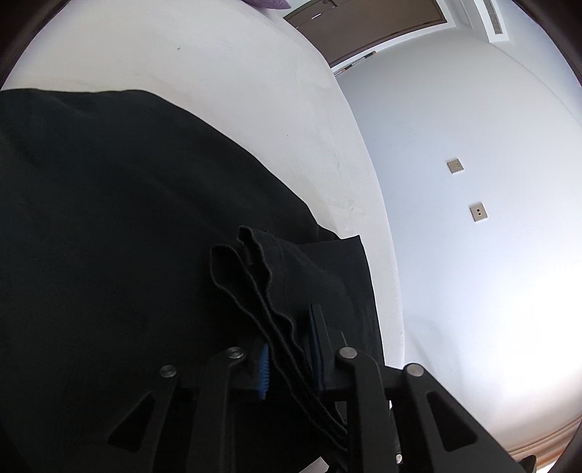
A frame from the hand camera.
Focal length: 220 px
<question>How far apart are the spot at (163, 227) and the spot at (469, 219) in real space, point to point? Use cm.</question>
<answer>167.3 cm</answer>
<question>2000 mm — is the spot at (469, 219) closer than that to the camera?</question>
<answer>Yes</answer>
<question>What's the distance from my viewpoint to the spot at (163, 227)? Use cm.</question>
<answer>10.7 cm</answer>
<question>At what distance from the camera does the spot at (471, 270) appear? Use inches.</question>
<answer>44.4 in</answer>
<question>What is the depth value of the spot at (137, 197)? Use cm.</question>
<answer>9.7 cm</answer>
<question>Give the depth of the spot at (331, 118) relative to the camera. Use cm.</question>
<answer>43.4 cm</answer>
